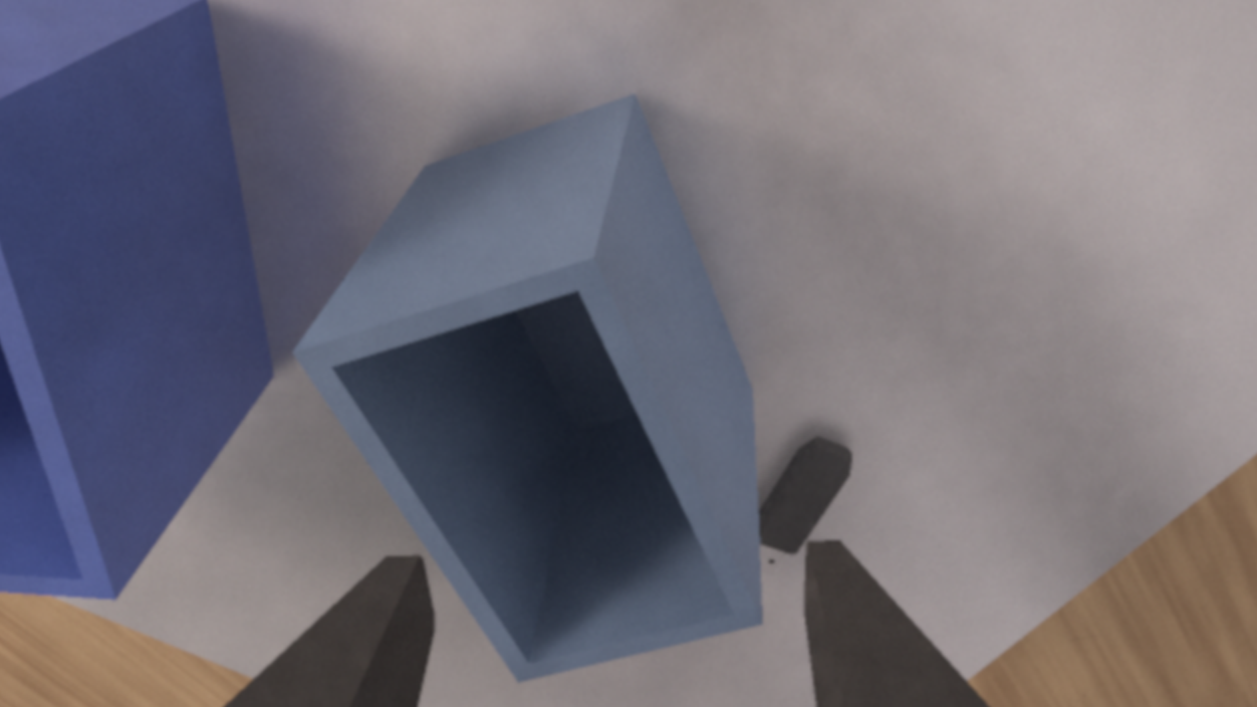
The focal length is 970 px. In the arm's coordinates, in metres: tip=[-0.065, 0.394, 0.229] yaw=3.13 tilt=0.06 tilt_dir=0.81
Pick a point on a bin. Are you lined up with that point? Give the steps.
Bin: at (546, 401)
Spot straight below the gripper: (671, 161)
Error right in the picture ≈ -0.035 m
Error up in the picture ≈ -0.063 m
Picture right, in the arm's axes = (cos(yaw), sin(yaw)) = (cos(3.13), sin(3.13)) = (-1.000, 0.012)
Picture up, in the arm's axes = (-sin(yaw), cos(yaw)) = (-0.012, -1.000)
Move = error right × picture right + error up × picture up = -0.035 × (-1.000, 0.012) + (-0.063) × (-0.012, -1.000) = (0.036, 0.063) m
New position = tip + move = (-0.065, 0.394) + (0.036, 0.063) = (-0.029, 0.457) m
Distance to move = √(0.036² + 0.063²) = 0.073 m
Lined up (within 0.02 m)? 0.073 ≥ 0.02, so no
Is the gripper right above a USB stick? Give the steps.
USB stick: at (801, 498)
Spot straight below the gripper: (671, 161)
Error right in the picture ≈ 0.036 m
Error up in the picture ≈ -0.103 m
Picture right, in the arm's axes = (cos(yaw), sin(yaw)) = (cos(3.13), sin(3.13)) = (-1.000, 0.012)
Picture up, in the arm's axes = (-sin(yaw), cos(yaw)) = (-0.012, -1.000)
Move = error right × picture right + error up × picture up = 0.036 × (-1.000, 0.012) + (-0.103) × (-0.012, -1.000) = (-0.035, 0.103) m
New position = tip + move = (-0.065, 0.394) + (-0.035, 0.103) = (-0.100, 0.497) m
Distance to move = √((-0.035)² + 0.103²) = 0.109 m
Lined up (within 0.02 m)? 0.109 ≥ 0.02, so no
